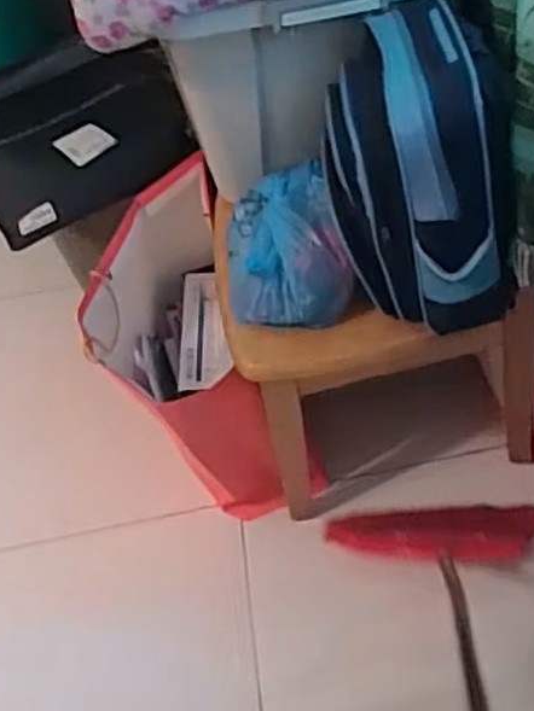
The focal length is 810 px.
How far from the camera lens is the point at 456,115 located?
84.0 cm

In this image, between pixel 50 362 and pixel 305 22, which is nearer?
pixel 305 22

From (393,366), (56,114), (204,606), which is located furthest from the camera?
(56,114)

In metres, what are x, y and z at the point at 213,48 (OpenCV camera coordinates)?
(-0.062, -0.360, 0.938)

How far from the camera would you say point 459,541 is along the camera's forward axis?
1.261 m

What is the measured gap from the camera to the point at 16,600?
1367 mm

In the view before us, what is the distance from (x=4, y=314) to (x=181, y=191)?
0.691 metres

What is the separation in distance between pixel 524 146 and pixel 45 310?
1.235m

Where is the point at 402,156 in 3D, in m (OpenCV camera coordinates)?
(0.142, -0.208, 0.823)

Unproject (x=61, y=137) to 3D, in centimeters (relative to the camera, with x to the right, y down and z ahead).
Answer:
(-34.0, -36.6, 136.9)

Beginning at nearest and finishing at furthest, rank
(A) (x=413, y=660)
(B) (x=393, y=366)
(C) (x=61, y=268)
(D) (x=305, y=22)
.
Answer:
(D) (x=305, y=22), (B) (x=393, y=366), (A) (x=413, y=660), (C) (x=61, y=268)

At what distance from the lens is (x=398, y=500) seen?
1.372 metres

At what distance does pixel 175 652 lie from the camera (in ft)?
4.178

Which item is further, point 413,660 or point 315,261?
point 413,660

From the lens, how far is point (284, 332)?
1.046m

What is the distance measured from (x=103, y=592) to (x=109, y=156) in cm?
70.1

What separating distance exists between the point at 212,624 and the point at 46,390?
2.480 ft

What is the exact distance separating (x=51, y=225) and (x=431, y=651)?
848 mm

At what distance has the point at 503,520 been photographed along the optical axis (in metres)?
1.279

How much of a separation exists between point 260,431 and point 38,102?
0.795 m

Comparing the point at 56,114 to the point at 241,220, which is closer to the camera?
the point at 241,220

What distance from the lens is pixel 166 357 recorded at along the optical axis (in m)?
1.459

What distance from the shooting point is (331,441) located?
140.0cm
